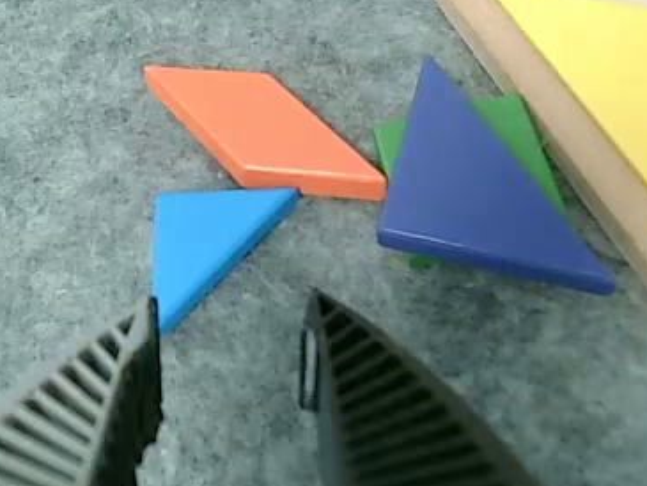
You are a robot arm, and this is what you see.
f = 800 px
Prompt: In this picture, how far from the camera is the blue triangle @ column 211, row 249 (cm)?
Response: 17.6 cm

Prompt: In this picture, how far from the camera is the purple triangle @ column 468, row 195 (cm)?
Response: 16.9 cm

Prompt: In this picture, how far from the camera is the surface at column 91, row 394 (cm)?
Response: 10.5 cm

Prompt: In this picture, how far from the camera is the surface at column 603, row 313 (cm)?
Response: 17.4 cm

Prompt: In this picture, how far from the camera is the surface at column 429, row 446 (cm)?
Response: 9.8 cm

